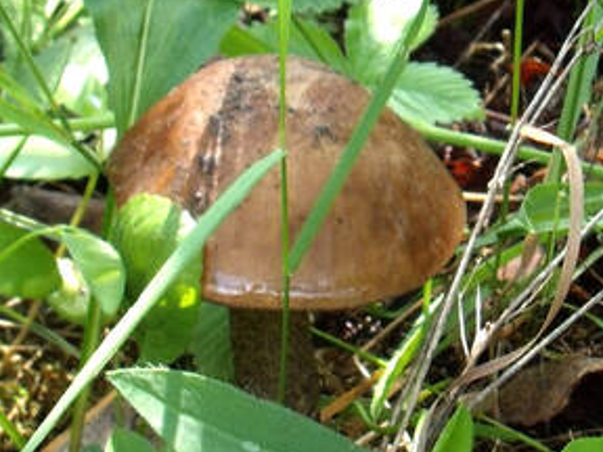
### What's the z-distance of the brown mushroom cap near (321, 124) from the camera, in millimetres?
Around 442mm.

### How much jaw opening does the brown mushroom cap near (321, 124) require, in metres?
Somewhere near 0.072m.

